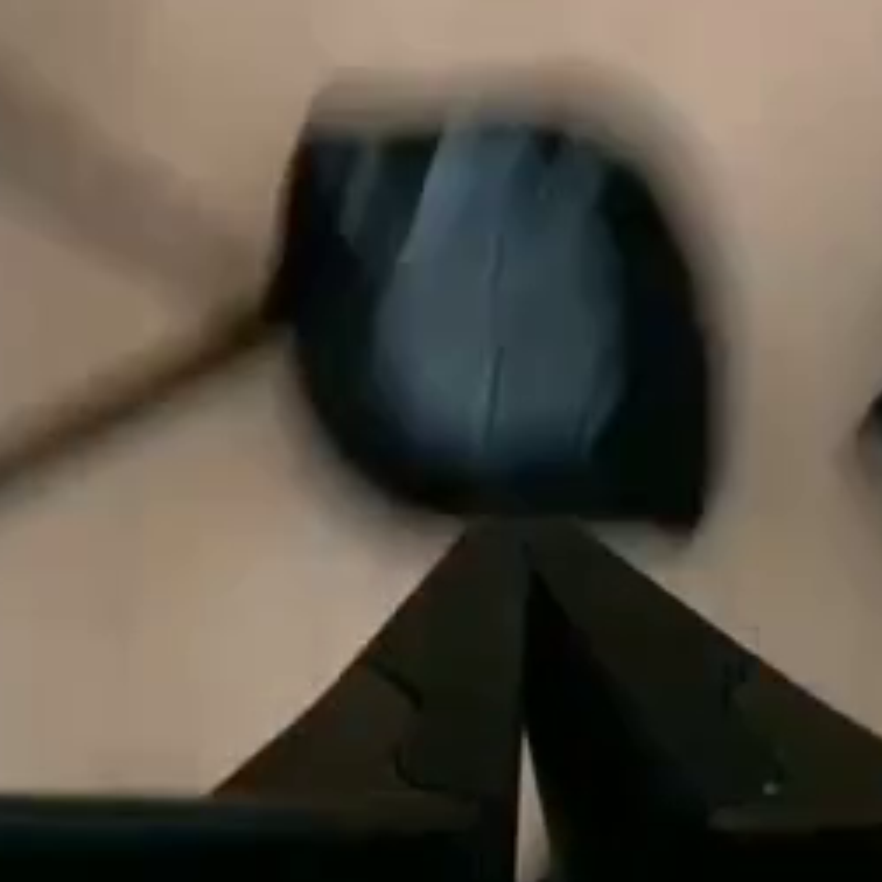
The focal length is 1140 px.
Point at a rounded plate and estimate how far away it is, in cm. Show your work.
Pixel: (498, 313)
Edge pixels: (288, 323), (701, 323)
Size in pixels = 701 - 288 = 413 px
Physical size ≈ 8.4 cm
Distance = focal length · physical size / size in pixels = 1140 · 8.4 / 413 = 23.2 cm
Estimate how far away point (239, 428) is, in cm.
25.7
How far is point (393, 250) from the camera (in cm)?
23.3
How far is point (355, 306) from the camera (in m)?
0.230
